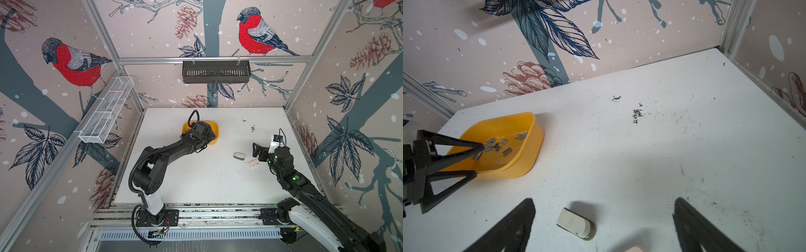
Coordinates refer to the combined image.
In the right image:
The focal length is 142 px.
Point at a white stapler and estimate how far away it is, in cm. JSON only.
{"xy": [576, 224], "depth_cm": 21.7}
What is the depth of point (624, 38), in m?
0.479
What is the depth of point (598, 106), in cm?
43.1
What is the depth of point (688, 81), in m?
0.397
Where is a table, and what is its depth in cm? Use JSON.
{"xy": [664, 153], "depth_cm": 29.0}
